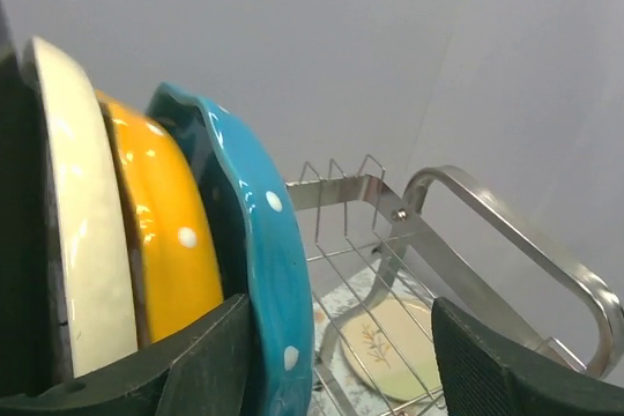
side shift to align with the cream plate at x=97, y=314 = left: 57 millimetres
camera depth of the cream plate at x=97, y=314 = 107 millimetres
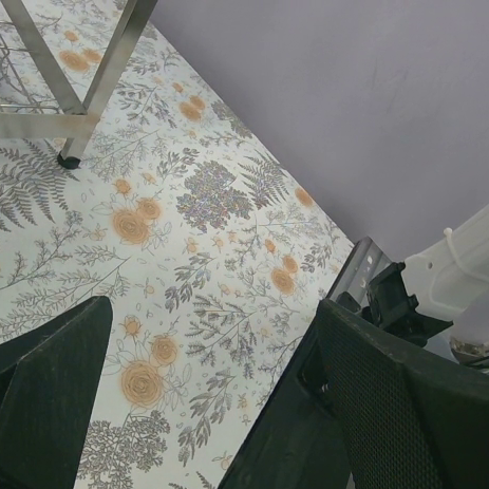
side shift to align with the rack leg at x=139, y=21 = left: 61 millimetres
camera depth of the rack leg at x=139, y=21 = 331 millimetres
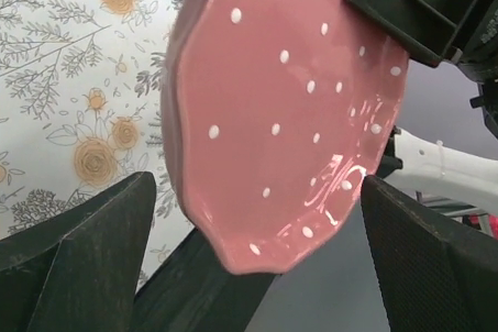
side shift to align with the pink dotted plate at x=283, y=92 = right: 13 millimetres
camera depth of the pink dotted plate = 208 millimetres
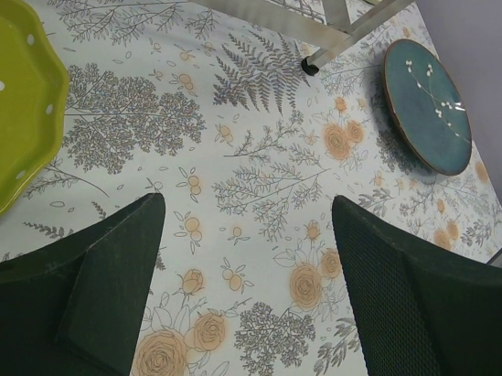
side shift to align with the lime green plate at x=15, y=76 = left: 156 millimetres
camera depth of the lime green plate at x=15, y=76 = 238 millimetres
